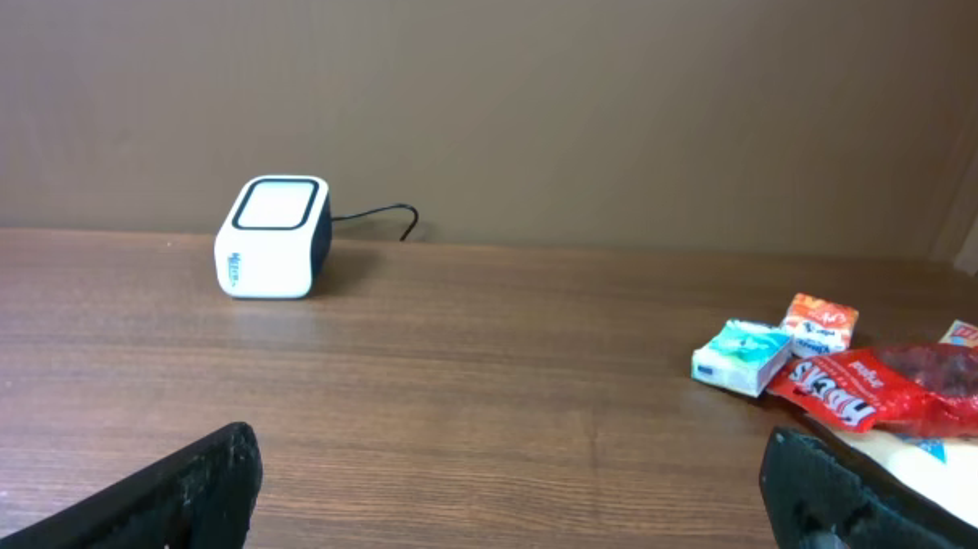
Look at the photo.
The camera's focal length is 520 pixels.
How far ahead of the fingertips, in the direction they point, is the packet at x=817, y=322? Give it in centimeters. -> 31.8 cm from the fingertips.
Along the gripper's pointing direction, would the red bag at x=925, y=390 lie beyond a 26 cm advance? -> no
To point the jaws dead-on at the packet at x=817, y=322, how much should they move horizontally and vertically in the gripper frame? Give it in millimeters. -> The sideways and vertical offset from the gripper's axis to the packet at x=817, y=322 is 265 mm right and 168 mm down.
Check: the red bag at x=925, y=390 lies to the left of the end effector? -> no
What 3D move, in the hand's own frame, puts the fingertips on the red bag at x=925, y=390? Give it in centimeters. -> The gripper should go 25.6 cm right, 13.7 cm down and 18.8 cm forward.
